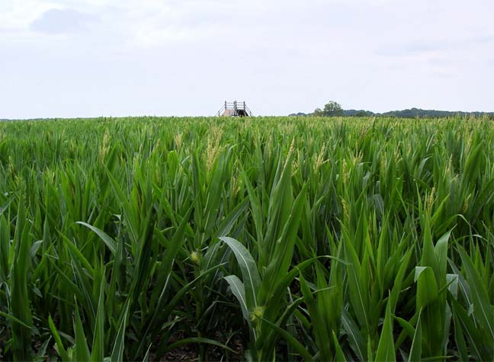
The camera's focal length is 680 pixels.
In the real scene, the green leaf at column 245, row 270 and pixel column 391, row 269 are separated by 81 centimetres, point to point.
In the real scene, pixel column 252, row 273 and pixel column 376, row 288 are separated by 66 centimetres, point to point.
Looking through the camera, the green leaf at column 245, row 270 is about 360 centimetres away.
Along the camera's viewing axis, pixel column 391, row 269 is 374 centimetres out.
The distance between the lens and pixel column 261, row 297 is 356 centimetres.
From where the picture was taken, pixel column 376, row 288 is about 361 centimetres away.
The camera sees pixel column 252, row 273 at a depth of 358 centimetres.
